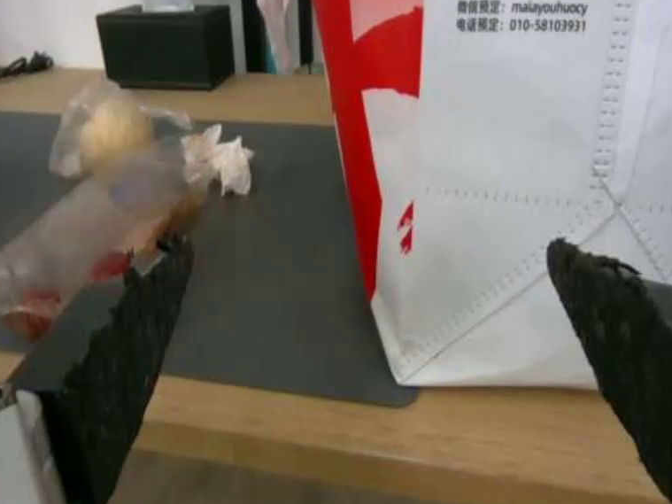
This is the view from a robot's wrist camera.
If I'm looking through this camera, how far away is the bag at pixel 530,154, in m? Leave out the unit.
0.215
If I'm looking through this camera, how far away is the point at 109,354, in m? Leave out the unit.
0.083
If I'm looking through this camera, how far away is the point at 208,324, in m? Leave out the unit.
0.319
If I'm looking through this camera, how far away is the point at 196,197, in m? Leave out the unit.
0.449
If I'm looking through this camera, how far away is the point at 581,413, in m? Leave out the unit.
0.257
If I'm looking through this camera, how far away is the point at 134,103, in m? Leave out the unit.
0.500
